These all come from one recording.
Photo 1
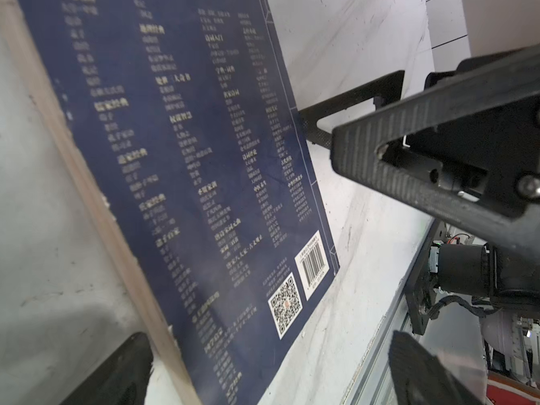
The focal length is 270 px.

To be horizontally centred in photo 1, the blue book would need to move right.
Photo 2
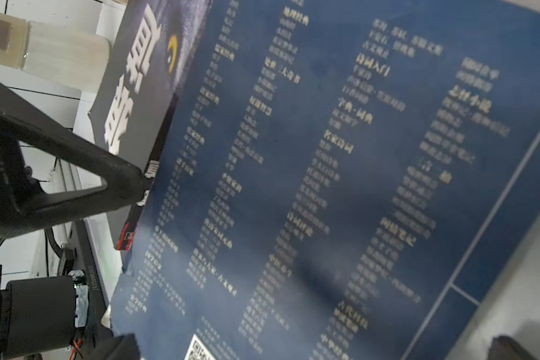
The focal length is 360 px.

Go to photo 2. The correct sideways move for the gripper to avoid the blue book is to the left.
